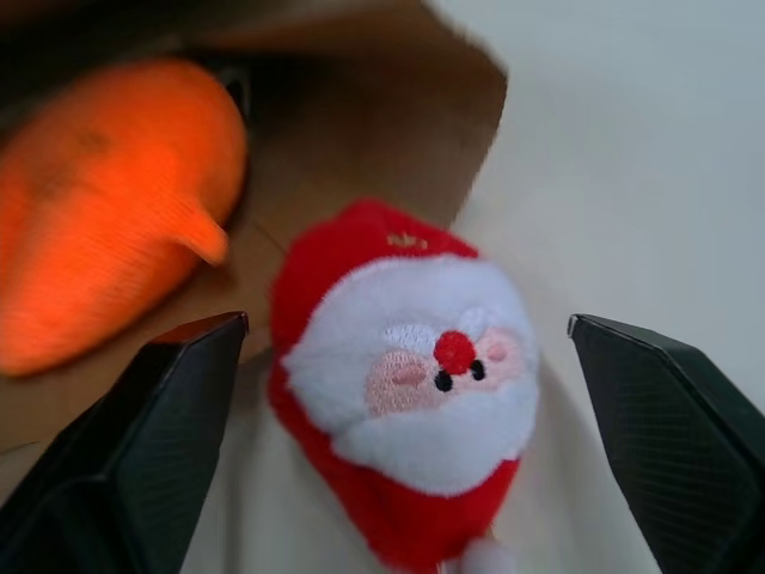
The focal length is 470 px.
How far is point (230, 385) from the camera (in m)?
0.089
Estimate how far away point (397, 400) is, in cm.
8.7
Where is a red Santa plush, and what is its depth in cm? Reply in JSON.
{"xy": [402, 388], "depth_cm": 8.8}
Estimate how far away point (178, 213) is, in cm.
12.1
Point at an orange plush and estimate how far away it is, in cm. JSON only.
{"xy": [121, 179], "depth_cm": 11.9}
